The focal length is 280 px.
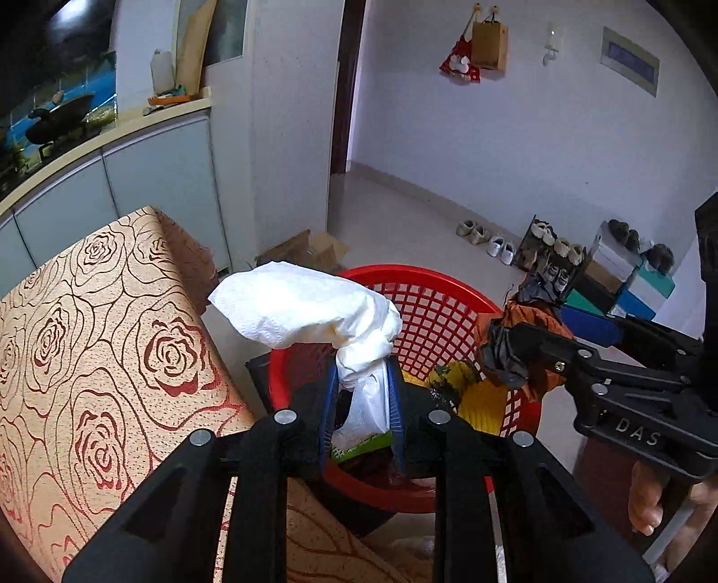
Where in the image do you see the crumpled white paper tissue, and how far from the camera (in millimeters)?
[310, 310], 98 millimeters

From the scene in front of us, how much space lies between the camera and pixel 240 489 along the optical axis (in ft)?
0.16

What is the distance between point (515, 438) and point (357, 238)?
146.2 centimetres

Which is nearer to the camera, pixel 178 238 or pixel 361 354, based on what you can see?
pixel 361 354

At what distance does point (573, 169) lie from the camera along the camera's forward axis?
43.03 inches

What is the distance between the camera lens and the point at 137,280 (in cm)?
20.0

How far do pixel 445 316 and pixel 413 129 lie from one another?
1862 mm

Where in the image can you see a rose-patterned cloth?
(103, 323)

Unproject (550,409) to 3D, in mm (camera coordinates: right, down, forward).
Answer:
(782, 452, 858)

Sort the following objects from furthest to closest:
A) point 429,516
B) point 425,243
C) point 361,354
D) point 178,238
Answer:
1. point 425,243
2. point 429,516
3. point 178,238
4. point 361,354

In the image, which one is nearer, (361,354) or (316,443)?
(316,443)

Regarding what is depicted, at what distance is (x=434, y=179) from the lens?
5.887 ft

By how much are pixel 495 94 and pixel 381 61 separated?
86.7cm

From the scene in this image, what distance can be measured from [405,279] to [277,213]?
2.381 feet

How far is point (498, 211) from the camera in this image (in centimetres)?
159.9

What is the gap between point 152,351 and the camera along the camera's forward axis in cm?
15.5

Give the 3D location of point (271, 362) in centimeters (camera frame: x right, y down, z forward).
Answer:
(-5.6, 4.2, 16.9)

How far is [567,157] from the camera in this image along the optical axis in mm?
1082

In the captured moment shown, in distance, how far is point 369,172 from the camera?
6.892 feet
